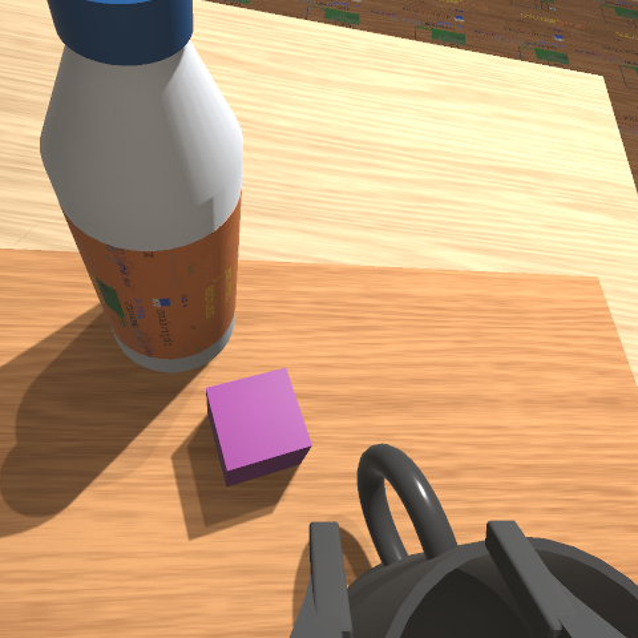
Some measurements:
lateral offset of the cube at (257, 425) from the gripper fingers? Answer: Left: 0.040 meters
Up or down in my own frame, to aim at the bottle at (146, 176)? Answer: Up
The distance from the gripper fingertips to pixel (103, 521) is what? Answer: 0.130 meters
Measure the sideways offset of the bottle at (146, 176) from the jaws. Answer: Left: 0.063 meters
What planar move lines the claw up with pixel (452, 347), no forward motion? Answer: Right: 0.051 meters, up: 0.003 meters
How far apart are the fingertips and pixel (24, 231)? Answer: 0.227 meters
